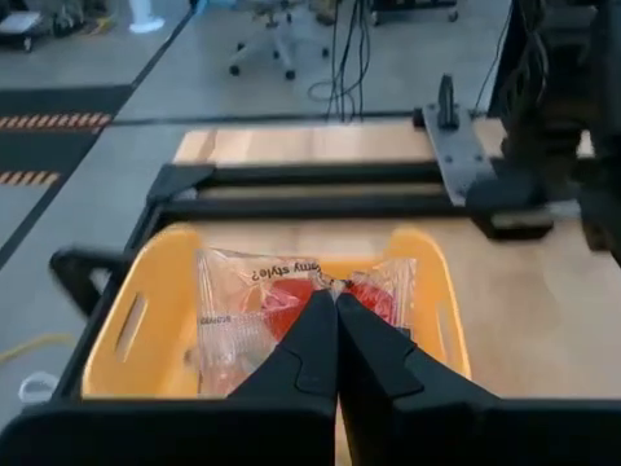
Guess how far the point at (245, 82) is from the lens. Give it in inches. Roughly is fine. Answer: The camera is 96 in from the point at (245, 82).
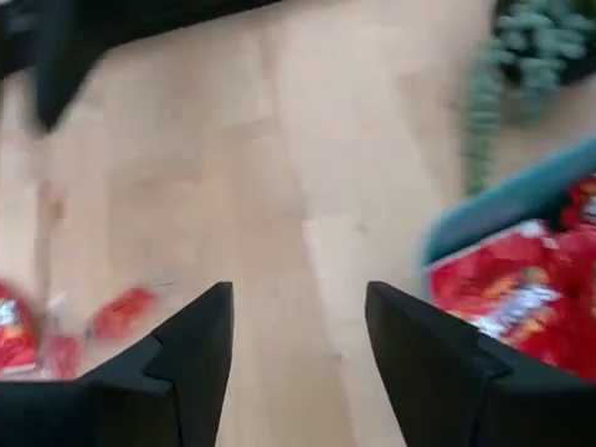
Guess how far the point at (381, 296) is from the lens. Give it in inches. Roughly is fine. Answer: The camera is 4 in from the point at (381, 296).
